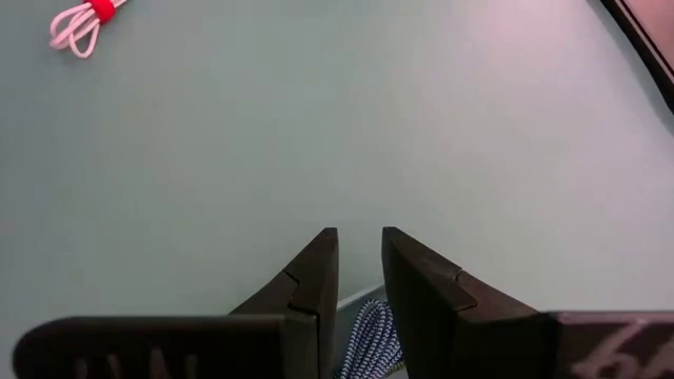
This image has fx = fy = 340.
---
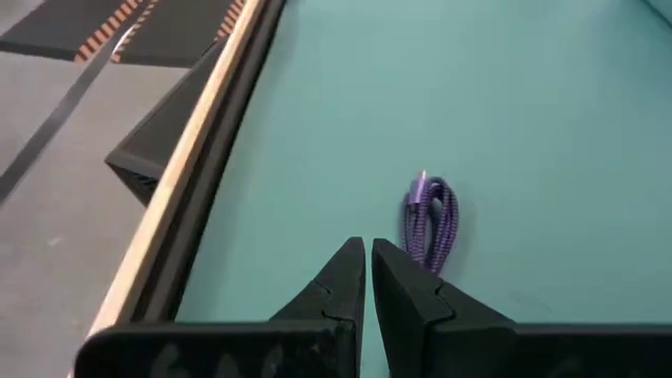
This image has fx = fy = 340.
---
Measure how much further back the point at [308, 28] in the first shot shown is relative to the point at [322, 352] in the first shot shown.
It's 259 mm farther away.
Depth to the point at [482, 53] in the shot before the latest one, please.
It's 360 mm away.
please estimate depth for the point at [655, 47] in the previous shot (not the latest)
Somewhere near 398 mm.
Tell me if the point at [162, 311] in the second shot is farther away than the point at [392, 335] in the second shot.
Yes.
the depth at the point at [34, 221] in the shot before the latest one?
Its depth is about 238 mm.
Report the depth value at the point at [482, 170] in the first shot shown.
The camera is 314 mm from the point at [482, 170] in the first shot shown.
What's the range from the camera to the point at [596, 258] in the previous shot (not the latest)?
305 mm from the camera.
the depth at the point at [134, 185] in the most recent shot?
Somewhere near 717 mm.
